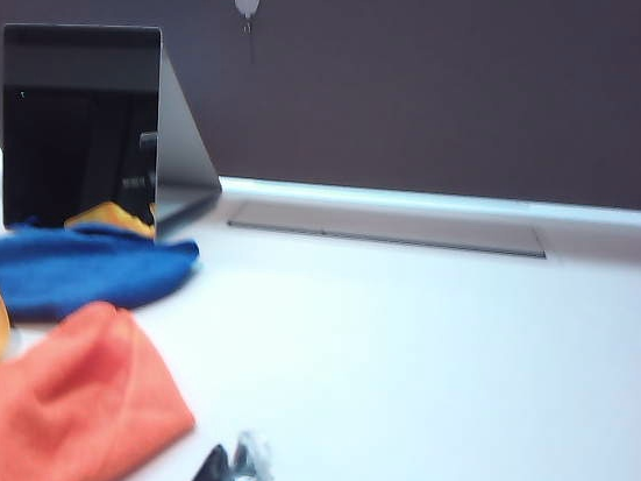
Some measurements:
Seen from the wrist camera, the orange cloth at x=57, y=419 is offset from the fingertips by 12.3 cm to the left.
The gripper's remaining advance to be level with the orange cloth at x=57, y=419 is 14.5 cm.
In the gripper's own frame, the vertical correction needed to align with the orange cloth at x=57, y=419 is 16.2 cm down.
